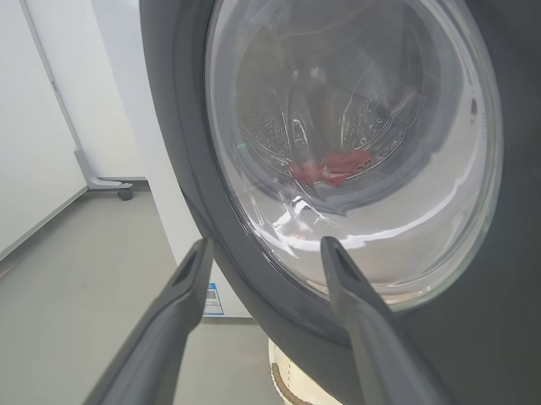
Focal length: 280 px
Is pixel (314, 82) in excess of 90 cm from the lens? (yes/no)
no

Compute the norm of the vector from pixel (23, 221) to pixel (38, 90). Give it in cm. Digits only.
43.3

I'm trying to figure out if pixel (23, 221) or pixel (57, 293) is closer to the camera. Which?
pixel (57, 293)

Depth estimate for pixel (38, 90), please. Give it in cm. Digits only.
84.9

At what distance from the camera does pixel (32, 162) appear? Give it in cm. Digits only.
86.1

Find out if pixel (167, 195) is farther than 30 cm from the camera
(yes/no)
yes

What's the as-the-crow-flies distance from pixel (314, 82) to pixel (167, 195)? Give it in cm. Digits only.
27.8

